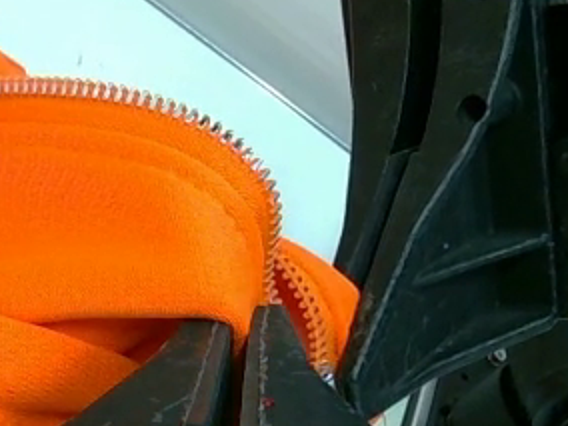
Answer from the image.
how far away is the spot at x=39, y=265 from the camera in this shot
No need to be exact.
Its depth is about 13cm.
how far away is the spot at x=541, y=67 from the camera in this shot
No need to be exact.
Its depth is about 21cm.
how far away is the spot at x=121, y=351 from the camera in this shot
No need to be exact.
Its depth is about 13cm.
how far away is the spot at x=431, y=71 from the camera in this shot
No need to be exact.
Its depth is about 22cm.
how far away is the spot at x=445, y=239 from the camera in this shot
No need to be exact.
Its depth is about 20cm.
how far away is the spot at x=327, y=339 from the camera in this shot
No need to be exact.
Its depth is about 17cm.
